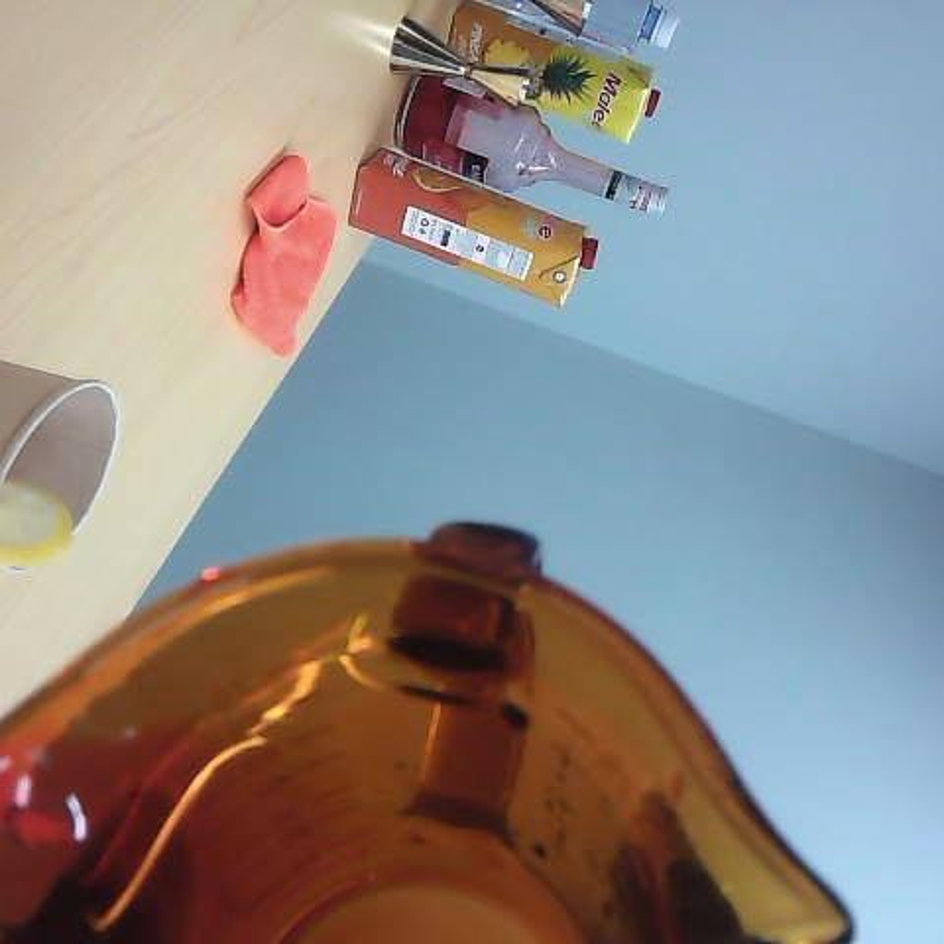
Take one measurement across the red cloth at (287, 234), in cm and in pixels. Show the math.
Real span ≈ 16.1 cm
Edges: (270, 347), (299, 156)
Apparent span = √((299 - 270)² + (347 - 156)²) = 193 px
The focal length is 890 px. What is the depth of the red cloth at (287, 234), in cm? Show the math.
Depth = focal length × real span / apparent span = 890 × 16.1 / 193 = 74.2 cm
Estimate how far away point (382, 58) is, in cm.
81.3
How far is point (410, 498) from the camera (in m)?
2.093
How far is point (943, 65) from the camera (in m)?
1.829
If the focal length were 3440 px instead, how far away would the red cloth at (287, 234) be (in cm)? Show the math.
Depth = focal length × real span / apparent span = 3440 × 16.1 / 193 = 287.0 cm
